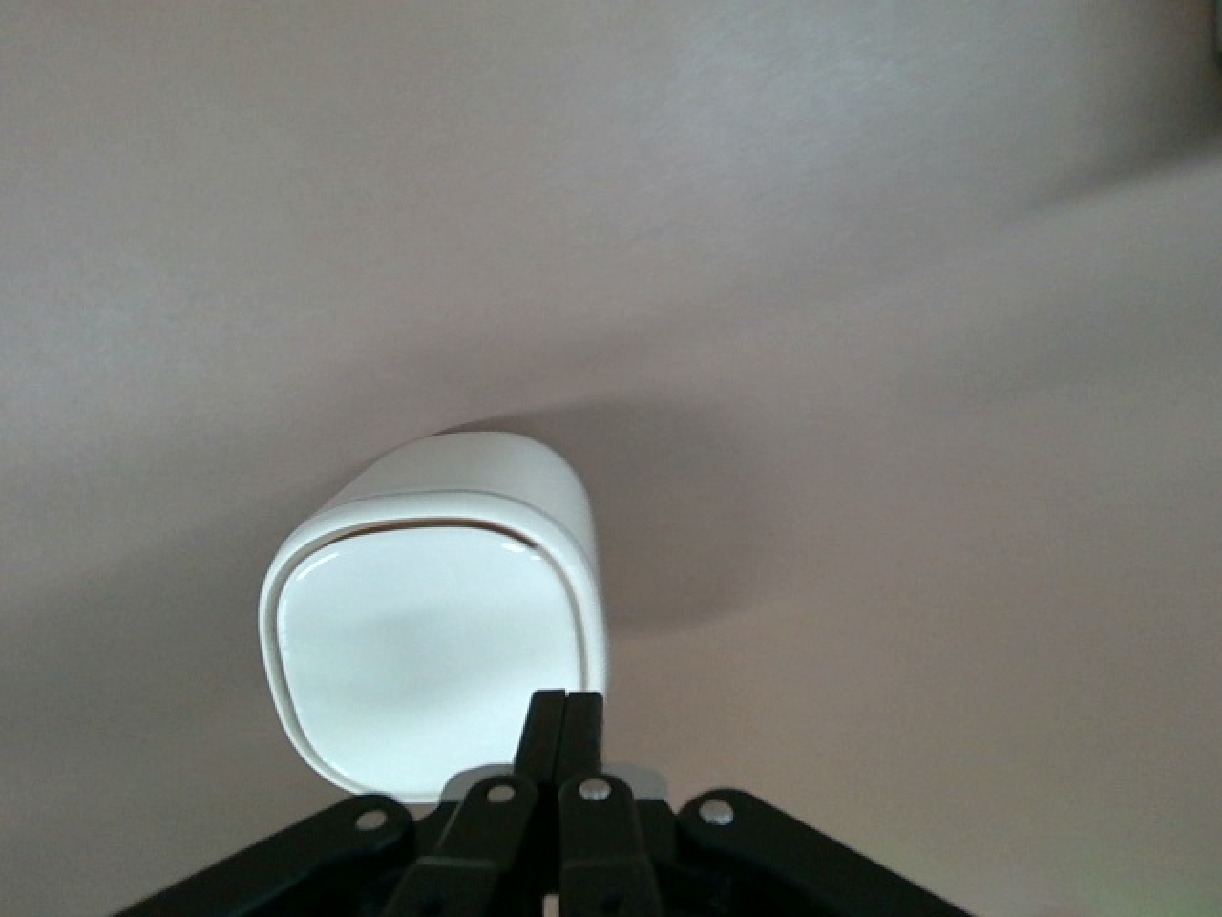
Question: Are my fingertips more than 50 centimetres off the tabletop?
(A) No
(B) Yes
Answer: A

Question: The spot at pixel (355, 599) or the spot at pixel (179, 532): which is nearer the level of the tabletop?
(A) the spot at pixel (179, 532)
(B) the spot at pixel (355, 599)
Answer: A

